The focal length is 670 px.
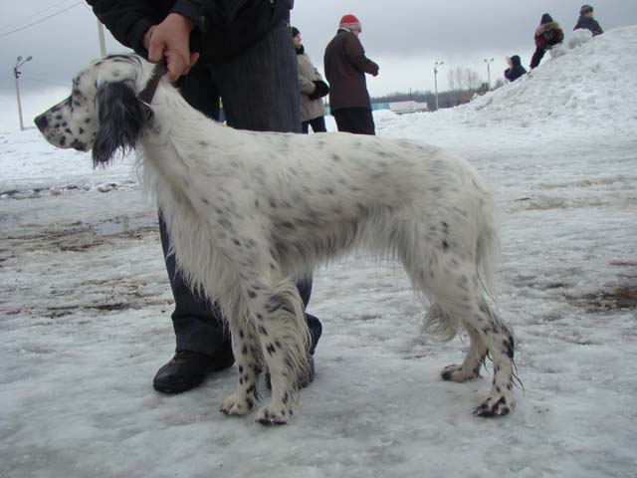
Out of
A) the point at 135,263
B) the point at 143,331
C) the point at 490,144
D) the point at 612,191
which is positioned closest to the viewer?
the point at 143,331

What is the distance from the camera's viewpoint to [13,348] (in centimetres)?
379

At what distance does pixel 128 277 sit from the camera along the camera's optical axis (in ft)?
18.1

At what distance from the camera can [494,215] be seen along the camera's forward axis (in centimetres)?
299

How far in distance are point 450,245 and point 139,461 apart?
58.9 inches

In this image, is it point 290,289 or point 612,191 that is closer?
point 290,289

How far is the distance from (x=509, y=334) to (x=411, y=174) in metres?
0.82

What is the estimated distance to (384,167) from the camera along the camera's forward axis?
9.59 ft

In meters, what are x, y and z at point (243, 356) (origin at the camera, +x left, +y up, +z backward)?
(0.35, -0.54, -3.09)

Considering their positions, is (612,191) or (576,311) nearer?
(576,311)

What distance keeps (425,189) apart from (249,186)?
75 cm

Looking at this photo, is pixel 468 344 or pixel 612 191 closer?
pixel 468 344

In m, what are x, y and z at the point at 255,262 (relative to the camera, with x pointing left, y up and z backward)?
(0.26, -0.10, -2.79)

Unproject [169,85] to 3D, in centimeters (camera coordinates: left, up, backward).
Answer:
(67, 69, -298)

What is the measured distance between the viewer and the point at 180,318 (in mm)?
3510

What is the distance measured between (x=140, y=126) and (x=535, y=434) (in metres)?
2.01

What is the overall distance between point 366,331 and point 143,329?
1.37 m

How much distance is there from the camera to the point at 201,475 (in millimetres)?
2320

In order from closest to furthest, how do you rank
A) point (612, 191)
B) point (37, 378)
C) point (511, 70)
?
point (37, 378) → point (612, 191) → point (511, 70)

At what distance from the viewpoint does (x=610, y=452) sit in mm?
2285

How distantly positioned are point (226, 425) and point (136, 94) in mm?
1447

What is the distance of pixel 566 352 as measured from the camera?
323 cm

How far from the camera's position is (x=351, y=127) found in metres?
9.36
